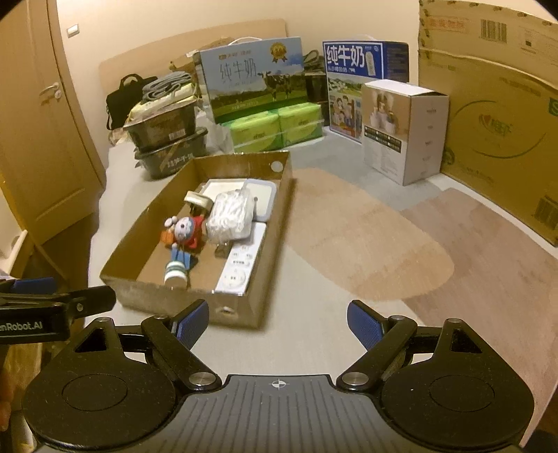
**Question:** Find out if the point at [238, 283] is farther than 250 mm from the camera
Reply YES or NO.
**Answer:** YES

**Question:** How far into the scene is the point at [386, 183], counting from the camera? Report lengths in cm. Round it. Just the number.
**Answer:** 47

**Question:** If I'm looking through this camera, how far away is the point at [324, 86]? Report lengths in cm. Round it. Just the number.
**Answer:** 66

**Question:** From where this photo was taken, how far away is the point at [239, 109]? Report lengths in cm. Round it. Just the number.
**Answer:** 60

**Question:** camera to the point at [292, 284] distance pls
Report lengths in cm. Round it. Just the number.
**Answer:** 32

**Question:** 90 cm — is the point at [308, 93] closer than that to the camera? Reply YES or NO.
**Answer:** YES

